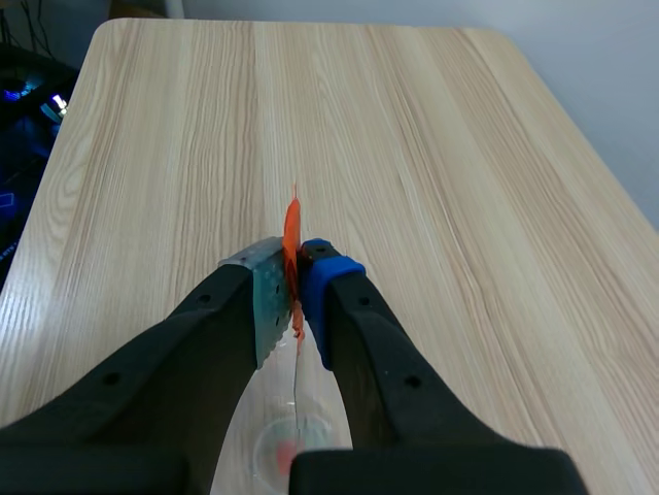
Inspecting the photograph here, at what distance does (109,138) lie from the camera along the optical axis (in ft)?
1.34

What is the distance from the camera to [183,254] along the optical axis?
33.8 centimetres

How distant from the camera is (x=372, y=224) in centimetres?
37.7

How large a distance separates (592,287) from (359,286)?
348mm

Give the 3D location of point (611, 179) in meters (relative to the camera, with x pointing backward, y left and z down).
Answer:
(-0.449, -0.311, -0.074)

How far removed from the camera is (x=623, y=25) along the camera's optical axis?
0.55 metres

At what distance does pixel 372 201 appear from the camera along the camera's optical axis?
393 millimetres

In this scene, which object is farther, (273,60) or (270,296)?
(273,60)

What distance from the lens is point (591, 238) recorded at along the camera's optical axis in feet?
1.29

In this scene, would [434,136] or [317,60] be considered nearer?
[434,136]

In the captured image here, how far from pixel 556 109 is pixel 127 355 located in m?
0.59

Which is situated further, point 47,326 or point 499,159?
point 499,159

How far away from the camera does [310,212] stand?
377 millimetres

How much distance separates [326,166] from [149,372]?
365mm

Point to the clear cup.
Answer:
(289, 450)

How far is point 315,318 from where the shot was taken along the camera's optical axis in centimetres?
11.1

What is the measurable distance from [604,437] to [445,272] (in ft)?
0.54

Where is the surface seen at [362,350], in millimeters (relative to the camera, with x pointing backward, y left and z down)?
(-74, -5, 19)

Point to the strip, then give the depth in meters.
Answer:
[291,241], 0.124 meters
